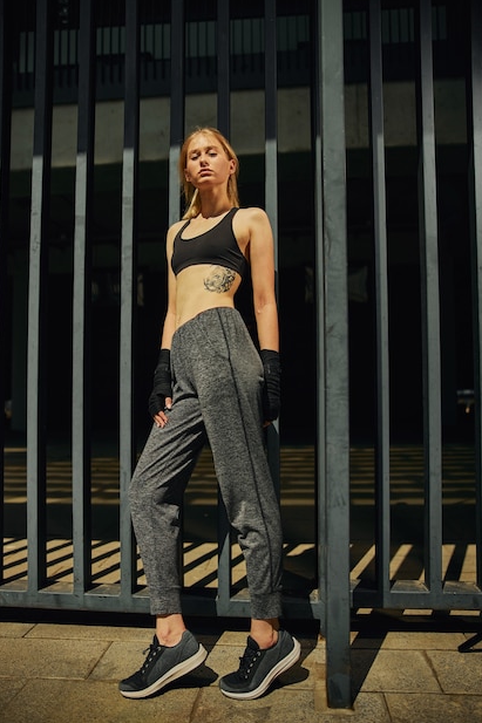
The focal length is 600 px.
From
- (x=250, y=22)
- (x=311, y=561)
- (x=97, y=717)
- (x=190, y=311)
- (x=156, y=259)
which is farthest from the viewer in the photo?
(x=156, y=259)

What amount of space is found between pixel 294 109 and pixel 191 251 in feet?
21.5

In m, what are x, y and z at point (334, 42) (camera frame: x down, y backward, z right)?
(-1.13, -2.11, 0.33)

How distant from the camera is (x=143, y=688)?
202cm

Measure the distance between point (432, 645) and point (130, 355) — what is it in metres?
1.74

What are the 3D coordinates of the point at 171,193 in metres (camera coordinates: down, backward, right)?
(-0.72, -2.57, -0.30)

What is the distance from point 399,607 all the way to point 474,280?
4.57 feet

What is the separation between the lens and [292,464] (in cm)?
828

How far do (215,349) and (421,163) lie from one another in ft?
4.00

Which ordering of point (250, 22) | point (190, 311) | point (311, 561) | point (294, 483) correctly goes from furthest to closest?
point (250, 22) → point (294, 483) → point (311, 561) → point (190, 311)

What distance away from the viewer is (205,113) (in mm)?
8082

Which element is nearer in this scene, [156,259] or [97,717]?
[97,717]

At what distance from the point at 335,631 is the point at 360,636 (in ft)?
1.94

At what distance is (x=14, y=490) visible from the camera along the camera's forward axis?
650 centimetres

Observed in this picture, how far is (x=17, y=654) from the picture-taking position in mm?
2372

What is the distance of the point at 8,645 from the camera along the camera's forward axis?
246 centimetres

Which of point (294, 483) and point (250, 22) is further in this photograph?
point (250, 22)

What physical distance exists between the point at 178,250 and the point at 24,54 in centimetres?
907

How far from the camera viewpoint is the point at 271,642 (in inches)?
82.9

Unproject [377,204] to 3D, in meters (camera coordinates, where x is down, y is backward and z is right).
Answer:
(-0.66, -2.51, 0.57)

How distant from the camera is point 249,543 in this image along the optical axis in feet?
6.99

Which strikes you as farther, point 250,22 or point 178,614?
point 250,22

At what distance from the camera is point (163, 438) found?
2215mm
